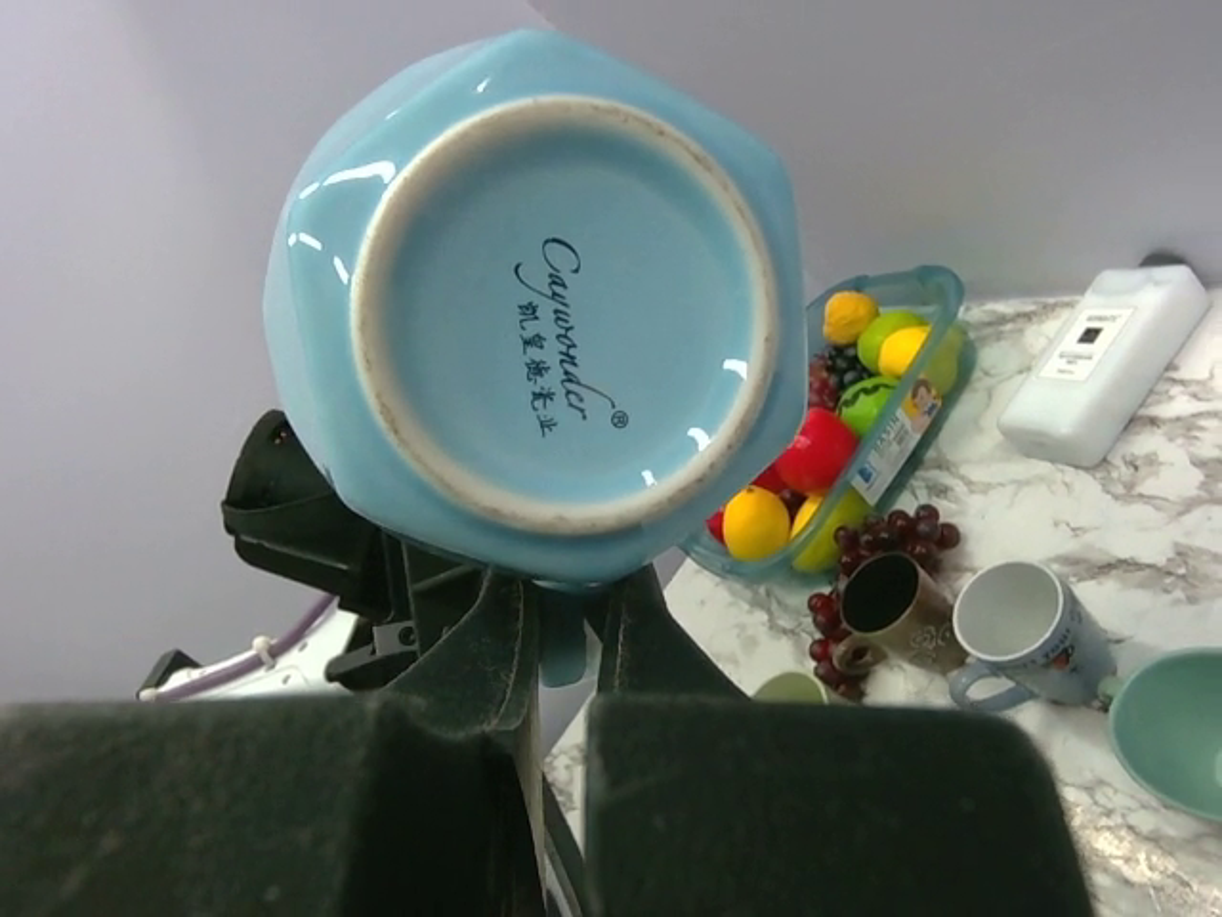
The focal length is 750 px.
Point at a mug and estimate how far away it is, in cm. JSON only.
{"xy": [1024, 625], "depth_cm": 48.0}
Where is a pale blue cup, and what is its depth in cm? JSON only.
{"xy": [537, 323], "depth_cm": 9.5}
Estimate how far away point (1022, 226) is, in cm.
66.1
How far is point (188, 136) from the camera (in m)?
0.722
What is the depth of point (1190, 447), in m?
0.513
